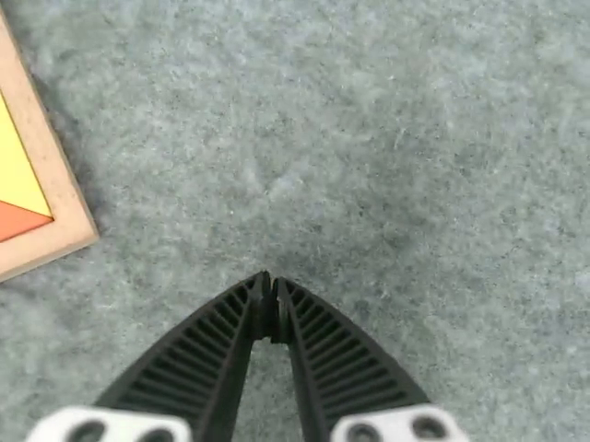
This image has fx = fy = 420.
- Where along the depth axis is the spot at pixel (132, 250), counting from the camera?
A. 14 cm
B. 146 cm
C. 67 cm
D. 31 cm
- A. 14 cm
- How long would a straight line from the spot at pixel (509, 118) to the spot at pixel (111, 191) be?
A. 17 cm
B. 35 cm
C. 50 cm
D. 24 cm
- A. 17 cm
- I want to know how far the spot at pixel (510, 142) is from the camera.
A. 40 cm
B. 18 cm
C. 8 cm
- B. 18 cm
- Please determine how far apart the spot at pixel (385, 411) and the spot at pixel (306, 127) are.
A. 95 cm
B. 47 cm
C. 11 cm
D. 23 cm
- C. 11 cm
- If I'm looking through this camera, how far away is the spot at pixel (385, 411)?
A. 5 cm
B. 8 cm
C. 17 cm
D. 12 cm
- B. 8 cm
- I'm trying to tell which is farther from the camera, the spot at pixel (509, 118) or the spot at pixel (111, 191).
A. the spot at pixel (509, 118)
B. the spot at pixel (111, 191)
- A. the spot at pixel (509, 118)
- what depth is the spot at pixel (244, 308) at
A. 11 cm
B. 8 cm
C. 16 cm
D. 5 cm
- A. 11 cm
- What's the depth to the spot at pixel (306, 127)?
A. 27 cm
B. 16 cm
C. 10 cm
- B. 16 cm
